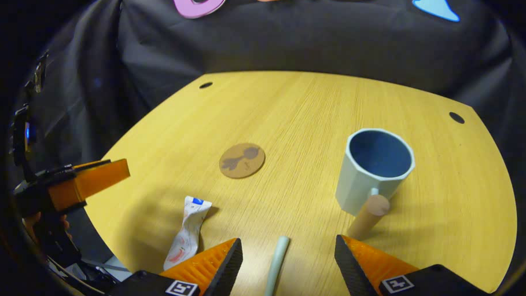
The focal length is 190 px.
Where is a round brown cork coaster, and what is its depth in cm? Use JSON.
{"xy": [242, 160], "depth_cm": 31.2}
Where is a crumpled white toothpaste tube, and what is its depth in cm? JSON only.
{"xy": [187, 231], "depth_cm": 19.8}
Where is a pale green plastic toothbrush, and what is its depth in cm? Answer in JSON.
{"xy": [269, 284], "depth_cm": 16.7}
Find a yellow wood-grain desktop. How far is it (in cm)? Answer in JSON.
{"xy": [309, 105], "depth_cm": 41.5}
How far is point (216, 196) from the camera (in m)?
0.268
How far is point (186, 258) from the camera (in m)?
0.183
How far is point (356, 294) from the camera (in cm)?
7.7
